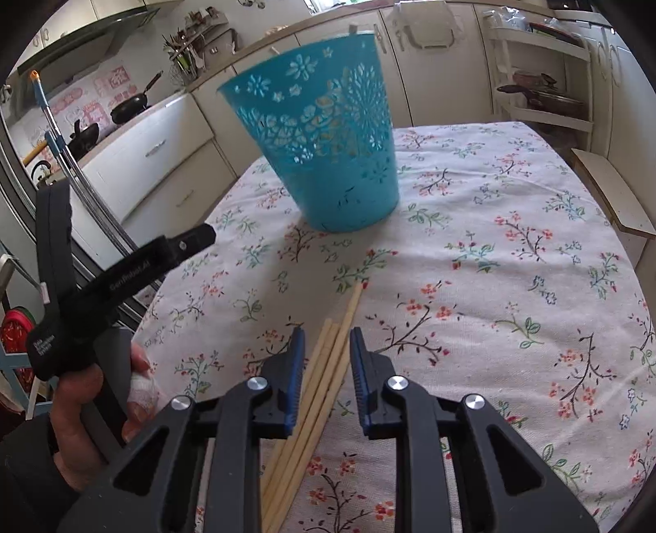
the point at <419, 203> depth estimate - 21.3 centimeters
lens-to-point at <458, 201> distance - 19.9 centimeters
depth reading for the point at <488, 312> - 13.1 centimeters
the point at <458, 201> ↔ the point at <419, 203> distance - 3.8 centimeters
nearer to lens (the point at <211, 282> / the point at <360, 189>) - the point at <360, 189>
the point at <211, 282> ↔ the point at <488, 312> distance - 24.3 centimeters
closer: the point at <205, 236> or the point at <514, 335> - the point at <514, 335>
